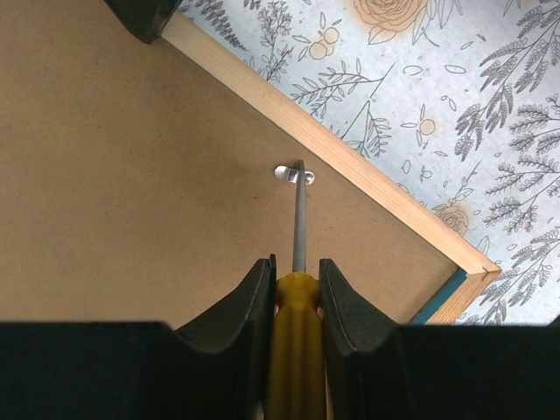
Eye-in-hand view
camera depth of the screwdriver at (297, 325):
0.10 meters
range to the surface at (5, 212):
0.22 meters
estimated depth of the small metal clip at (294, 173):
0.21 meters
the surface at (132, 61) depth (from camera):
0.20 meters
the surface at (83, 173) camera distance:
0.21 meters
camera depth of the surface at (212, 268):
0.23 meters
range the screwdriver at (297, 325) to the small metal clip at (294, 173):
0.12 meters
